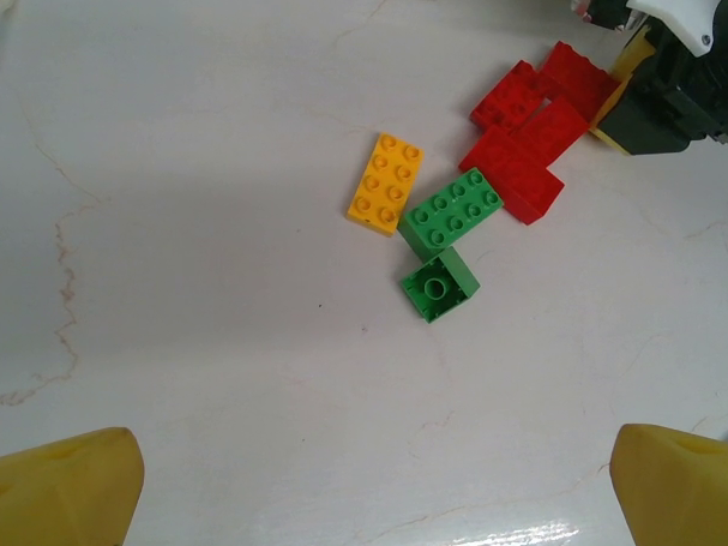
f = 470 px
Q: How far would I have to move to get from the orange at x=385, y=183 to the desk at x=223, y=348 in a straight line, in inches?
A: ~5.5 in
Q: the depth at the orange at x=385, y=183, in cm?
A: ~29.9 cm
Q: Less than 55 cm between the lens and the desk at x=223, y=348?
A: yep
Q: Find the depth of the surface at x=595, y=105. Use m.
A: ~0.337 m
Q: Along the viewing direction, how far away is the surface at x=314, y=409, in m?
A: ~0.269 m
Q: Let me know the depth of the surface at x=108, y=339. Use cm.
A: ~25.4 cm
